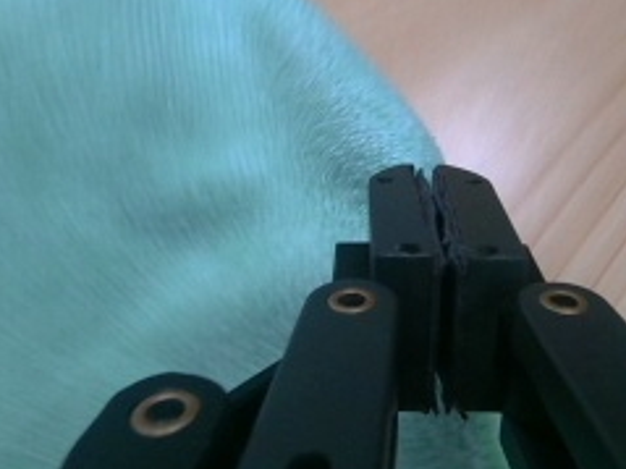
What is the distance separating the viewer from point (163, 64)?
19.1 centimetres

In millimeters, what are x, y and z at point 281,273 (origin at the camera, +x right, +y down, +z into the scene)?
(-8, 11, 163)

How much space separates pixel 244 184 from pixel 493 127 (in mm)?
86

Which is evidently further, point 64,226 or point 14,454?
point 64,226

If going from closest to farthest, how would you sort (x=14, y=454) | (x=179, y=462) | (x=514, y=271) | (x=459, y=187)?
(x=179, y=462) → (x=514, y=271) → (x=459, y=187) → (x=14, y=454)

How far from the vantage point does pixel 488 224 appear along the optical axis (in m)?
0.095

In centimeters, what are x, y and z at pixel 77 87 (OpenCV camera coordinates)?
(-7.5, -4.8, 19.4)

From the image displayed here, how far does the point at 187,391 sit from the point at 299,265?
0.097 metres

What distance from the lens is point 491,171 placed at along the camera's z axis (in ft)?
0.594

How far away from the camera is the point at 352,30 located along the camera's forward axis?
210 millimetres

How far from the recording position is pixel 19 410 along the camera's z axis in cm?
15.6

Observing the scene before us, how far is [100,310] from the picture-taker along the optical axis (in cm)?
17.2

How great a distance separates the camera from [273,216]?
17.0 centimetres

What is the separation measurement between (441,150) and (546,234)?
4.4 centimetres

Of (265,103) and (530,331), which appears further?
(265,103)

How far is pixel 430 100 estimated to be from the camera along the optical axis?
195 mm

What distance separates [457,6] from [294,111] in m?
0.088
